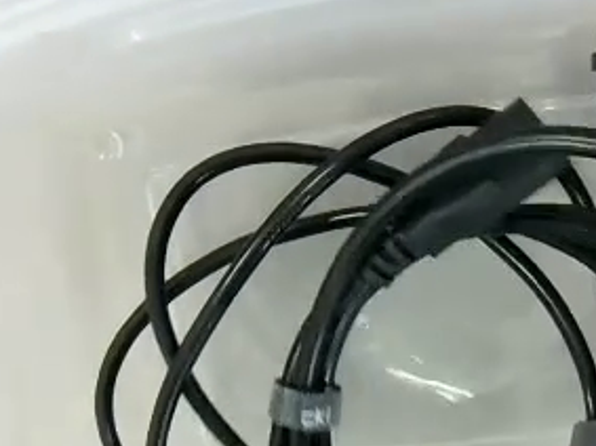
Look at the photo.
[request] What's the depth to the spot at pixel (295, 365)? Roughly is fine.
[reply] 16 cm
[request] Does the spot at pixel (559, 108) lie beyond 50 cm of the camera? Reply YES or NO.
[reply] NO
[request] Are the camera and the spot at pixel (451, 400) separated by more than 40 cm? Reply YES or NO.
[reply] NO
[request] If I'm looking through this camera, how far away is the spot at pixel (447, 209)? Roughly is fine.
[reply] 17 cm
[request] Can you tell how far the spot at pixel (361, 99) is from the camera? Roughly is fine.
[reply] 22 cm
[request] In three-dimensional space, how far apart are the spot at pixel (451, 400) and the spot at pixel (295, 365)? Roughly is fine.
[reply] 10 cm
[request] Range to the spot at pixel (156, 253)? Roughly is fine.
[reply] 22 cm
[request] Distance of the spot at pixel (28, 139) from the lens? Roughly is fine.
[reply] 23 cm
